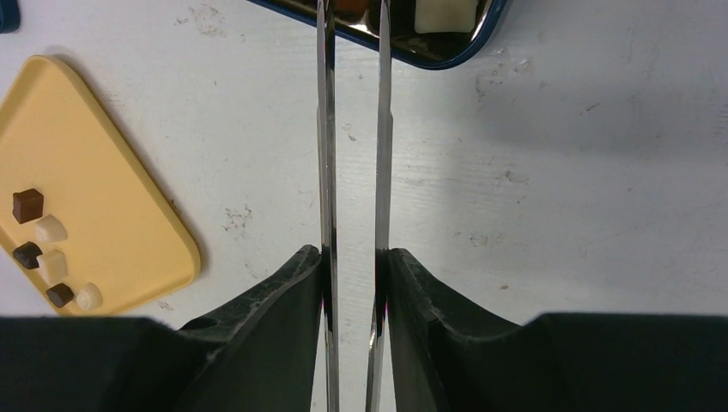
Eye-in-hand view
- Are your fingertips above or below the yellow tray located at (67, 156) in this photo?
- Below.
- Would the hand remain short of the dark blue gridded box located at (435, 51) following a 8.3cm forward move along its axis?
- No.
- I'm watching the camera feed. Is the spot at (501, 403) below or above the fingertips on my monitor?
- Below.
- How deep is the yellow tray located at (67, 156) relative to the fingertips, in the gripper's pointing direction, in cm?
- ~17.4cm.
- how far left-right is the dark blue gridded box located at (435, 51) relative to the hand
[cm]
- 3.2cm to the right.
